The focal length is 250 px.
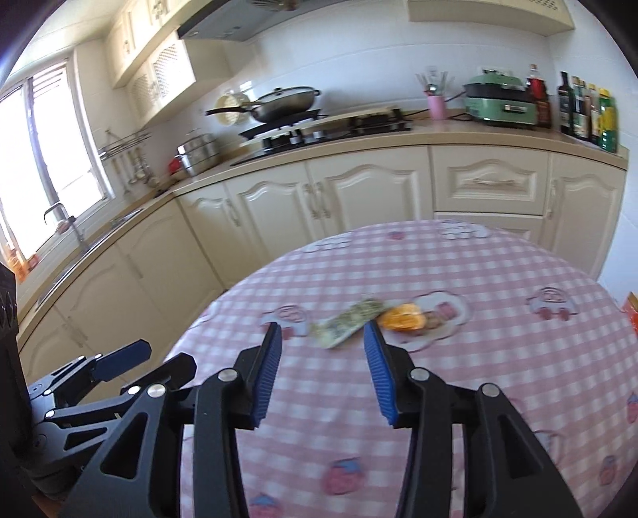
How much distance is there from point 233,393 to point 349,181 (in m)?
0.769

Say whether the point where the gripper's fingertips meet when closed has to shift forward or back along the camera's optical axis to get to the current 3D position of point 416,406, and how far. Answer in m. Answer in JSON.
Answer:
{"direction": "back", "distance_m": 0.064}

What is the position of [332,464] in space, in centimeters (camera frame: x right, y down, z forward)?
(0.8, 14.1, 13.3)

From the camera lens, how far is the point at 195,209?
111.3 cm

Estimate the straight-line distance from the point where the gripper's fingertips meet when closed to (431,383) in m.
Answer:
0.069

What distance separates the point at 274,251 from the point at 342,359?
3.052 feet

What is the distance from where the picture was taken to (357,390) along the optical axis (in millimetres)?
180

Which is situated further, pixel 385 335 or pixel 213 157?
pixel 213 157

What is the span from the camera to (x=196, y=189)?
1.023 metres

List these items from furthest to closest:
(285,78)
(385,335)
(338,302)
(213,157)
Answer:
(213,157)
(285,78)
(338,302)
(385,335)

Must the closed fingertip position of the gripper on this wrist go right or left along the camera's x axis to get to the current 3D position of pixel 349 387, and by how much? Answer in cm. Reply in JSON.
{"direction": "right", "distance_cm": 2.2}

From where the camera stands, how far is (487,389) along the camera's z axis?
6.3 centimetres

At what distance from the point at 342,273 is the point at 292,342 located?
4.35 inches

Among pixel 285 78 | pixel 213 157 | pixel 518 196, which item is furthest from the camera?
pixel 213 157

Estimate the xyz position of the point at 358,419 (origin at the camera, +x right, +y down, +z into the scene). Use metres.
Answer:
(0.028, 0.116, 0.160)

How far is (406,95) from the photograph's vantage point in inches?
36.28

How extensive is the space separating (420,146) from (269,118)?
2.150 feet

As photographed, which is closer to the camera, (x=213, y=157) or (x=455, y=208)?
(x=455, y=208)

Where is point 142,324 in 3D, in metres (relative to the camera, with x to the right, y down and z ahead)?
(-0.878, 0.284, 0.946)

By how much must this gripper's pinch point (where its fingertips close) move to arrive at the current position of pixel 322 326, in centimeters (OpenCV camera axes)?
(0.0, 2.4, 11.8)

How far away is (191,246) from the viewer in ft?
4.053

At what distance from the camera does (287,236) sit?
101.1 centimetres

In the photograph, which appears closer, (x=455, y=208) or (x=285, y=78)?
(x=455, y=208)

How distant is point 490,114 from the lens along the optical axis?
0.544m

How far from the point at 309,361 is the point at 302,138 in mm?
864

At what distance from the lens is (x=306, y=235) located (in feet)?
3.186

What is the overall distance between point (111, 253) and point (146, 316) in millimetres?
359
